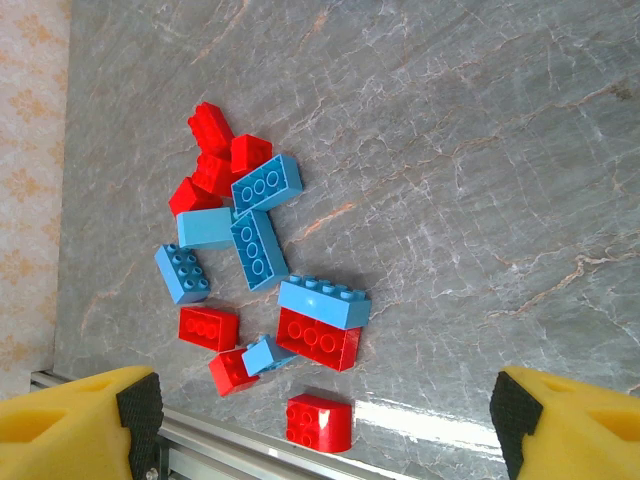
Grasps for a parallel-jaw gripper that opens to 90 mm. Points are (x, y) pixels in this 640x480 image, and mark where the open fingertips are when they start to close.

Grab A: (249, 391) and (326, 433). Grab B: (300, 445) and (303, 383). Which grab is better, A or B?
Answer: B

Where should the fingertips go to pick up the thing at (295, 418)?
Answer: [[321, 385], [321, 456]]

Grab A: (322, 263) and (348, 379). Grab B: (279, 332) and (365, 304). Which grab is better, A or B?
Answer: A

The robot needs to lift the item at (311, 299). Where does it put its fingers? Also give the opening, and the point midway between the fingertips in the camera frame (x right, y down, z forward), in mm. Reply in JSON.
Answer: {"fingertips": [[305, 265], [332, 377]], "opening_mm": 88, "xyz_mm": [-4, 65, 306]}

